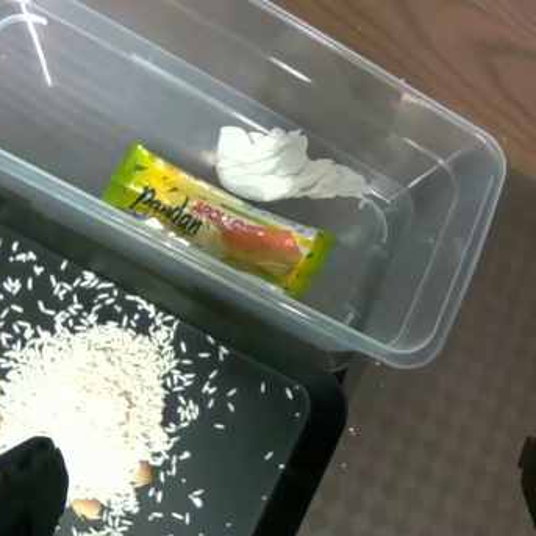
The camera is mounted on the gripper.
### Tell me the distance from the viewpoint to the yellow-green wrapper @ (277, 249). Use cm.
31.0 cm

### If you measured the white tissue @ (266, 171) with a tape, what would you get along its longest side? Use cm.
8.3 cm

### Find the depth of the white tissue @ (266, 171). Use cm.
30.4 cm

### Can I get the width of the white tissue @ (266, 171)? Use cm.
4.1 cm

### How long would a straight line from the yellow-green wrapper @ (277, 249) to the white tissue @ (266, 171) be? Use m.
0.047 m

